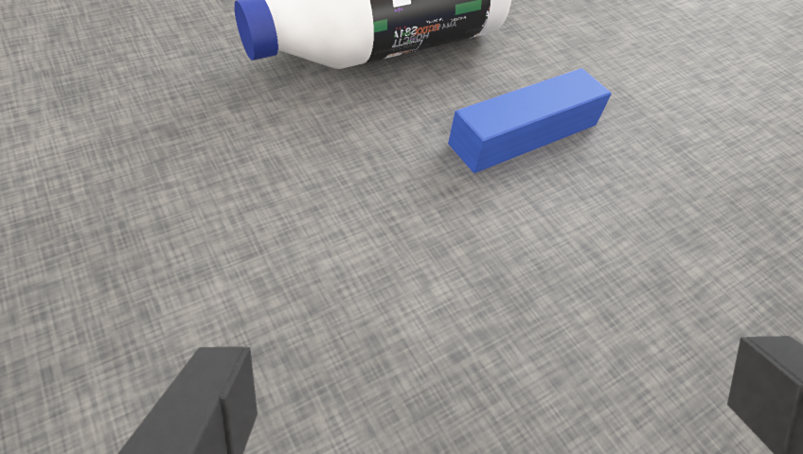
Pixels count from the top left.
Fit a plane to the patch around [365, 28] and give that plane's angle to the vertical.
13 degrees

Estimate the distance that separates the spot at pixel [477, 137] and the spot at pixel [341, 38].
0.090 m

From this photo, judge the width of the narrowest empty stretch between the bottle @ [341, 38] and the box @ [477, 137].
0.057 m

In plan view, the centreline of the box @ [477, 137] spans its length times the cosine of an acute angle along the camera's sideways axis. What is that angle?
31 degrees

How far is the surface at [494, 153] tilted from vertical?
0 degrees

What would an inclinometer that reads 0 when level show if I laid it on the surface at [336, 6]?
56 degrees

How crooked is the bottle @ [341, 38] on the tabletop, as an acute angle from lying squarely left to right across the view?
28 degrees

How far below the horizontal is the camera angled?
52 degrees

